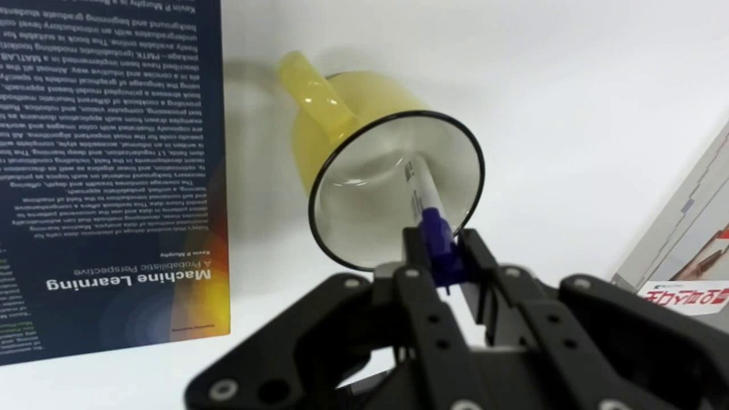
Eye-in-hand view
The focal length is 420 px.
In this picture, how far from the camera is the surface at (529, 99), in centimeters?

Roughly 30.8 centimeters.

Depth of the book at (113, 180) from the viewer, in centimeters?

Roughly 20.4 centimeters.

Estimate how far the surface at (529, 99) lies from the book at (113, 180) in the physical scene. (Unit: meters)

Roughly 0.273 meters.

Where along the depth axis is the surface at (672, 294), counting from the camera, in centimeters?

Roughly 49.0 centimeters.

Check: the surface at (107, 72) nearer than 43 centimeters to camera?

Yep.

